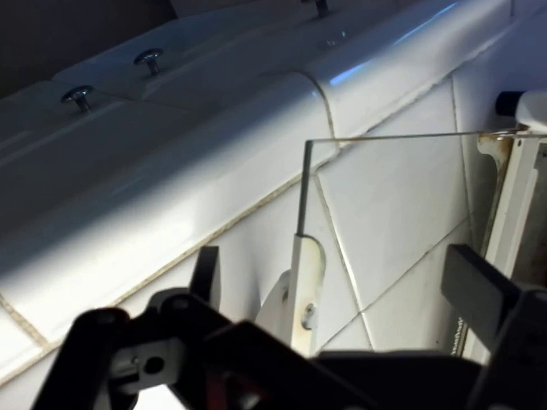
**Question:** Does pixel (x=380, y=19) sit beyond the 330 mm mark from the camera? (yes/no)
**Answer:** no

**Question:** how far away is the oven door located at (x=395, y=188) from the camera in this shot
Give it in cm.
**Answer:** 24.8 cm

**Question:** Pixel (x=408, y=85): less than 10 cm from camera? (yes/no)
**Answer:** no

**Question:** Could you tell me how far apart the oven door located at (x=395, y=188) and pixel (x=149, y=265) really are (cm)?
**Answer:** 15.0 cm

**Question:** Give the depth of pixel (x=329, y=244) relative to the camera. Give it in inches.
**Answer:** 9.0 in

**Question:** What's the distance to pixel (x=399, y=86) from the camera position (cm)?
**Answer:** 22.7 cm

